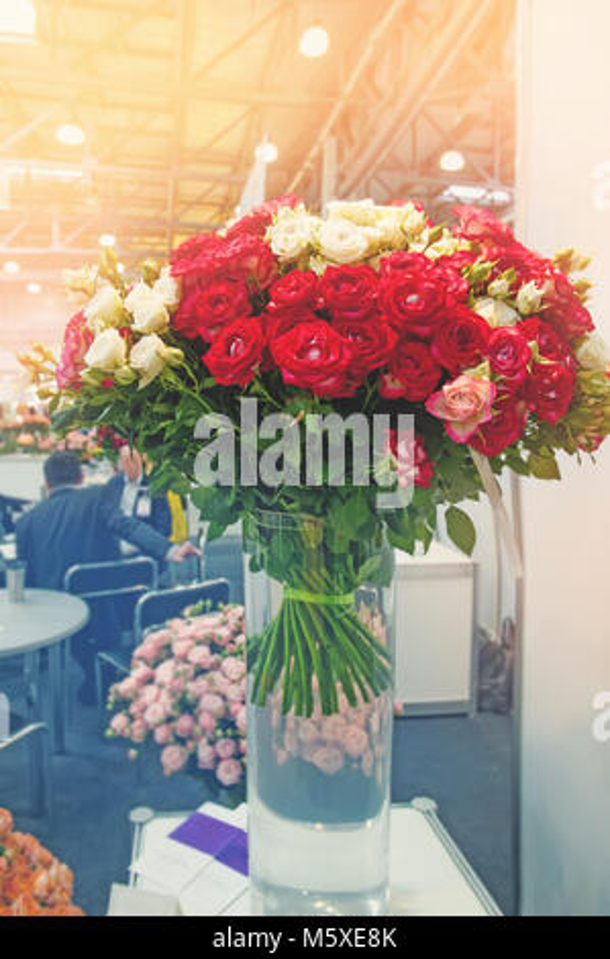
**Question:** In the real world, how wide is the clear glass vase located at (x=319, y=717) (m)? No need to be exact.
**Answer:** ~0.17 m

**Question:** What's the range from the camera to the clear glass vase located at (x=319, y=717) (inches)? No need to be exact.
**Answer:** ~48 in

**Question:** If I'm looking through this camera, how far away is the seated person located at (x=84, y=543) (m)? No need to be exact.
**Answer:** ~3.58 m

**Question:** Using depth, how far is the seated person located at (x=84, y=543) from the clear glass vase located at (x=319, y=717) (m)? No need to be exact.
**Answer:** ~2.51 m

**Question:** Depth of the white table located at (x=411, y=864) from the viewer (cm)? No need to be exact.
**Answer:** ~149 cm

